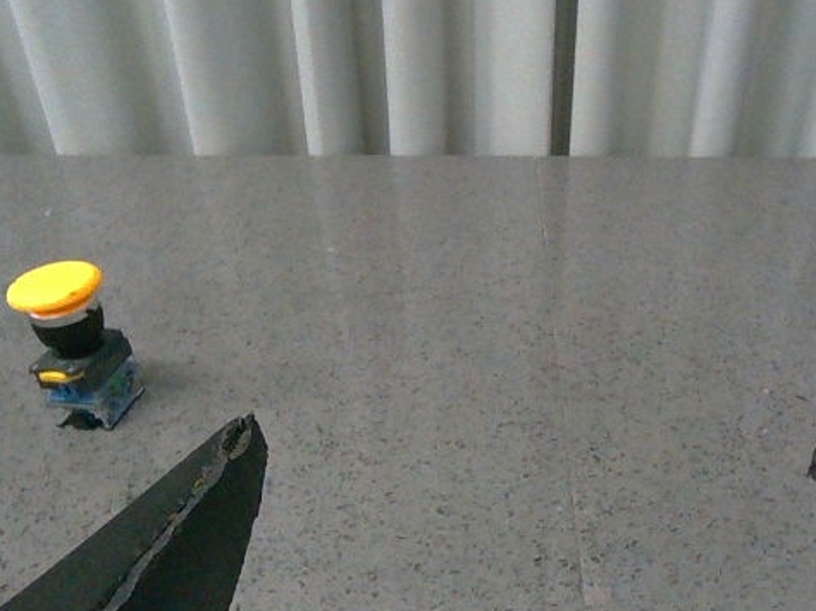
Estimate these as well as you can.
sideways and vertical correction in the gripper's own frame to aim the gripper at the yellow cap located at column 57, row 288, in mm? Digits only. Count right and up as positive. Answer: -190, -85
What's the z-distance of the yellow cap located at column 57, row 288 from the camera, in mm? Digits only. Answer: 303
